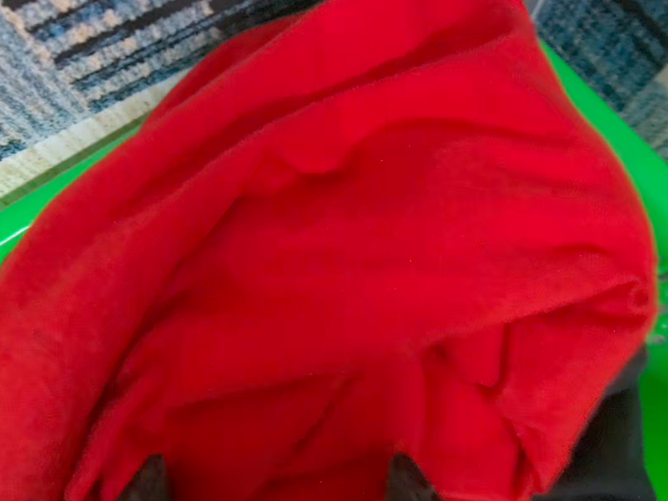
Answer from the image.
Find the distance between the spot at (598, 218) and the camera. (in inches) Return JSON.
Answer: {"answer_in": 4.5}
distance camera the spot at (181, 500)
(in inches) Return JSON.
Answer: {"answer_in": 3.9}
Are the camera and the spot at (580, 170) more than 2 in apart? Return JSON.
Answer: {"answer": true}
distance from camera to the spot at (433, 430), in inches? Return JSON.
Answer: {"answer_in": 4.4}
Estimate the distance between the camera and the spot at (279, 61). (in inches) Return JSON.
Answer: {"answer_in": 4.8}
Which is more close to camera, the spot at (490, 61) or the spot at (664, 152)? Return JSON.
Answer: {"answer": "spot at (490, 61)"}
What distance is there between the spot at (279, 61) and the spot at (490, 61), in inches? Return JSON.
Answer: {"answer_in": 2.2}
